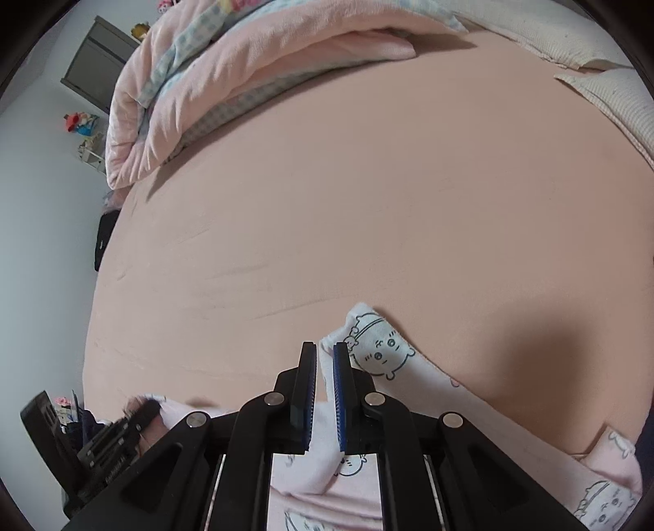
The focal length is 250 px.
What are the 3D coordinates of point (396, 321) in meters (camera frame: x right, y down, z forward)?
(0.046, 0.025, 0.162)

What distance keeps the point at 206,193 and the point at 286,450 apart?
0.42 meters

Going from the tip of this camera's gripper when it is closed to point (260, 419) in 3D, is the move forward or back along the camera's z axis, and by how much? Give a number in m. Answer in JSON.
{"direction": "back", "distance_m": 0.064}

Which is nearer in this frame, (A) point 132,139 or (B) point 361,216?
(B) point 361,216

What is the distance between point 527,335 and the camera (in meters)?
0.12

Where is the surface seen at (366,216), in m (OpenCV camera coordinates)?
(0.033, -0.055, 0.201)

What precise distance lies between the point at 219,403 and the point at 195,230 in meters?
0.26

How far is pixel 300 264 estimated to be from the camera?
218mm

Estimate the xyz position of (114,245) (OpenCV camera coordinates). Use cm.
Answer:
(-82.5, -15.1, 71.7)

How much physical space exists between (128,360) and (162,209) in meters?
0.35

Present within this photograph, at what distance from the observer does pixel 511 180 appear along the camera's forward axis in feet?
0.48

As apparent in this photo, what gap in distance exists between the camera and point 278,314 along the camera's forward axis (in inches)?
8.32

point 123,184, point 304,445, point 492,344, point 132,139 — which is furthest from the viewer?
point 123,184

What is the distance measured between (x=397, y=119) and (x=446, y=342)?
0.23 metres

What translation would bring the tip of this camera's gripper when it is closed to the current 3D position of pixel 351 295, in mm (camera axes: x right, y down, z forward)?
(17, -28, 55)

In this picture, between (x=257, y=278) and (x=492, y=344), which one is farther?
(x=257, y=278)

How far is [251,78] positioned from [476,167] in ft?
1.36

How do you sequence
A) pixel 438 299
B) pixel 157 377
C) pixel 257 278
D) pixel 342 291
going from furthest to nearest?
1. pixel 157 377
2. pixel 257 278
3. pixel 342 291
4. pixel 438 299

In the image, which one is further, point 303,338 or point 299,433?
point 303,338

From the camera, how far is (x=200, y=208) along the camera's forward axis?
0.36m

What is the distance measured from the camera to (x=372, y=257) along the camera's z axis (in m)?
0.19

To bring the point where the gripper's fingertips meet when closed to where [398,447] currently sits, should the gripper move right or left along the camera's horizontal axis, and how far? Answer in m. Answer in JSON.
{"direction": "right", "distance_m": 0.018}

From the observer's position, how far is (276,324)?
8.23 inches

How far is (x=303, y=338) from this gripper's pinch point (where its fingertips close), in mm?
65

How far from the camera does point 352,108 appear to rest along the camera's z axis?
270 millimetres

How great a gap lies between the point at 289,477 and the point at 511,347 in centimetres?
16.9

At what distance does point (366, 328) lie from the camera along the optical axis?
154 millimetres
